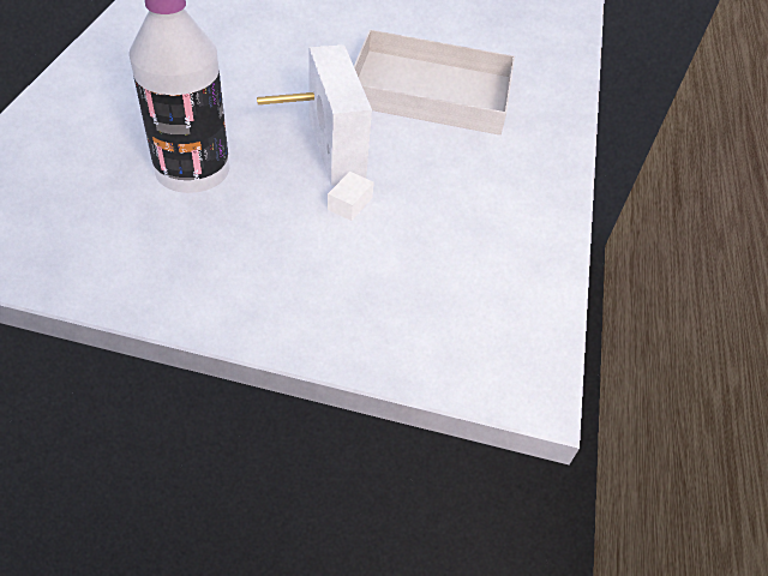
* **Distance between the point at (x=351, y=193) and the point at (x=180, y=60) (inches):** 7.0
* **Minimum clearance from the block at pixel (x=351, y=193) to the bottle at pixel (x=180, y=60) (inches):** 4.0
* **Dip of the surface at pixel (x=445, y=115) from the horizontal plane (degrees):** 90
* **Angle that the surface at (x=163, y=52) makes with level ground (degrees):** 58
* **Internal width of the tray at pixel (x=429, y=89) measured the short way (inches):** 4.2
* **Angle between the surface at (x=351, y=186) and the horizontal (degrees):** 0
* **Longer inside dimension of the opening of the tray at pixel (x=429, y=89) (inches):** 6.4
